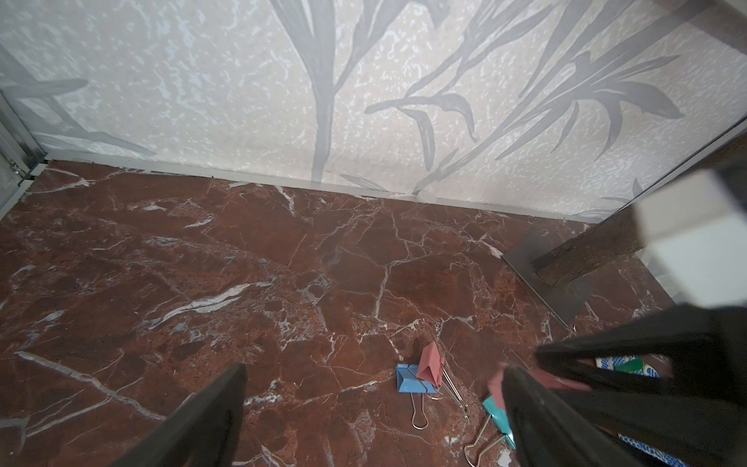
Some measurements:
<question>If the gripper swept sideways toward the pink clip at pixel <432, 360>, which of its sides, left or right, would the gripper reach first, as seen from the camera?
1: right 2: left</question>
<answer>2</answer>
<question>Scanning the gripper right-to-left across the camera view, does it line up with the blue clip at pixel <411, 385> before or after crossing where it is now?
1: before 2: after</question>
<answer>1</answer>
